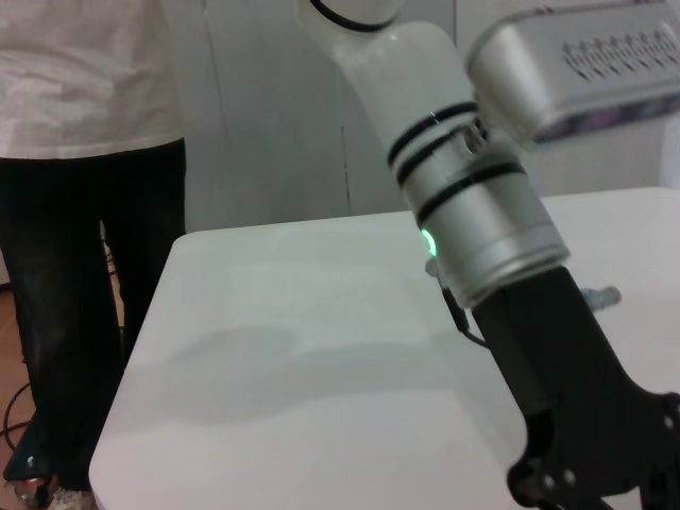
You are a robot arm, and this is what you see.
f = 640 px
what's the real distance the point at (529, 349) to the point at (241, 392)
23.4 centimetres

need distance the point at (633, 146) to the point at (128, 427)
They're about 91.9 centimetres apart.

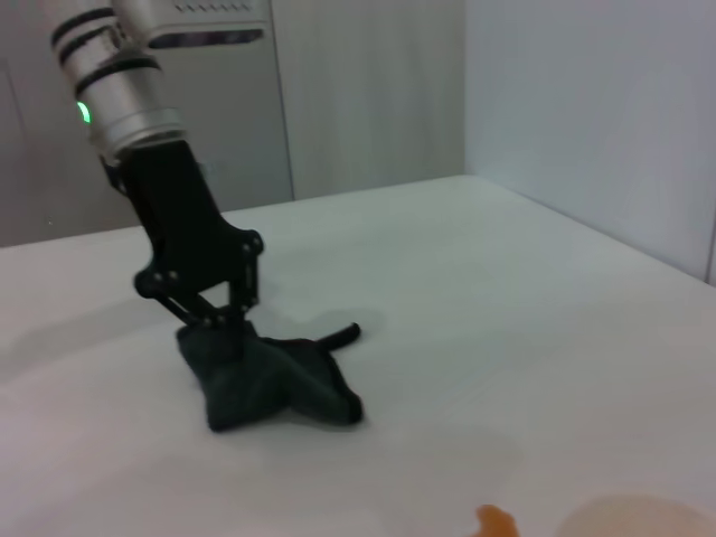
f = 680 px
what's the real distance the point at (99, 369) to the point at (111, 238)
27.0 centimetres

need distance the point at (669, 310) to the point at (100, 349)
They're about 44.1 centimetres apart.

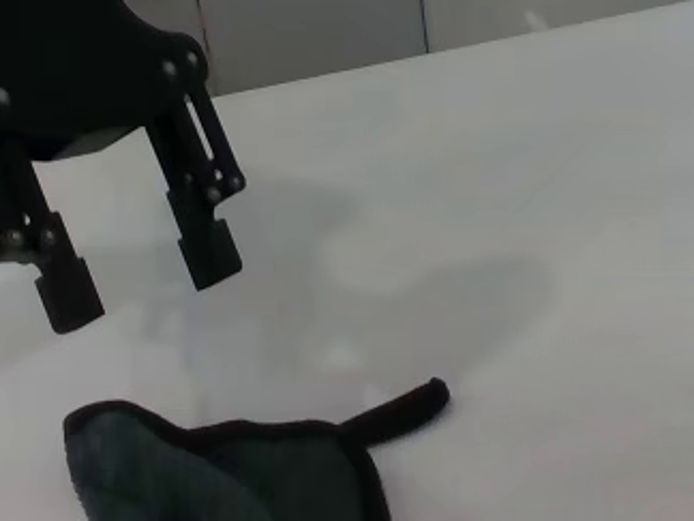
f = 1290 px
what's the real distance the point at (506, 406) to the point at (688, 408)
6.3 centimetres

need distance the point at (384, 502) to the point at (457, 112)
They're about 30.9 centimetres apart.

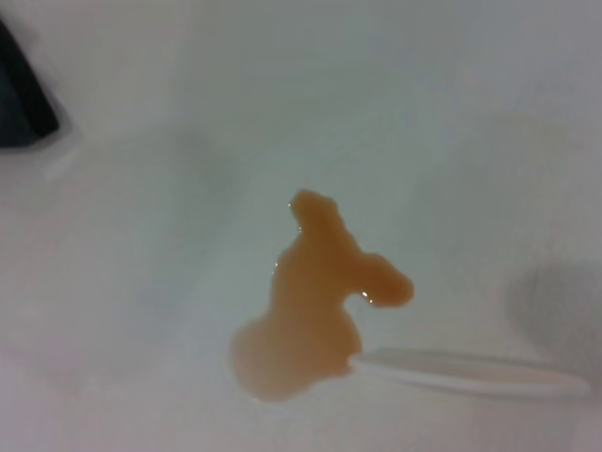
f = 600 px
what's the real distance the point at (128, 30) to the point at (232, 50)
5.1 centimetres

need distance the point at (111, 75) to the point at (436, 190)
They're about 15.6 centimetres apart.

